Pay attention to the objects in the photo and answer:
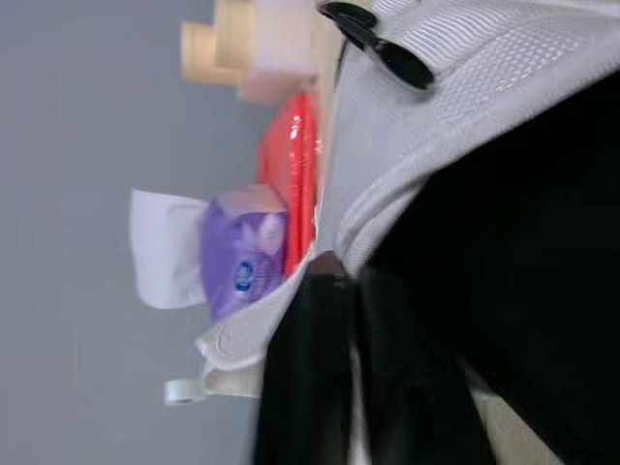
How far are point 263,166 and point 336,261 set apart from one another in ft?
1.257

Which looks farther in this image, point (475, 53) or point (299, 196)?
point (299, 196)

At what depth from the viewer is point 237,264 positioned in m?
0.344

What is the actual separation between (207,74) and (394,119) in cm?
33.9

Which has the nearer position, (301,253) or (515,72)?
(515,72)

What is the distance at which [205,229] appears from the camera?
1.202ft

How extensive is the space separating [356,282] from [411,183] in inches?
0.87

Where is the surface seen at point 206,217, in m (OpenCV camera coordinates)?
(-0.102, -0.016, 0.362)

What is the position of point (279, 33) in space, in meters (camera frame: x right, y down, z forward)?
(-0.030, -0.172, 0.325)

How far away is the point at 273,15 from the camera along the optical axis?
0.324 metres

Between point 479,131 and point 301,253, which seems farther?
point 301,253

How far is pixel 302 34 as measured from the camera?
0.323 meters

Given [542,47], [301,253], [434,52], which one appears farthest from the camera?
[301,253]

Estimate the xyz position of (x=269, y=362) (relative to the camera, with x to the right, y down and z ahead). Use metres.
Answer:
(-0.007, 0.021, 0.063)

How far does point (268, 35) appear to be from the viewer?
328 mm

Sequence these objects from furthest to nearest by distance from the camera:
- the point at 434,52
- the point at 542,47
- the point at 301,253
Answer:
1. the point at 301,253
2. the point at 434,52
3. the point at 542,47

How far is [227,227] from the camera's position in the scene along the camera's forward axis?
13.65 inches

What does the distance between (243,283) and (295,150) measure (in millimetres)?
126

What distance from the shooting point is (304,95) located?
33.6cm

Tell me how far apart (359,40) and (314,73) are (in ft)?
0.796

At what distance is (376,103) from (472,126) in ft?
0.131

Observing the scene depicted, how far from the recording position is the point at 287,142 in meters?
0.344

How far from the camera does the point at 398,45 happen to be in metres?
0.095
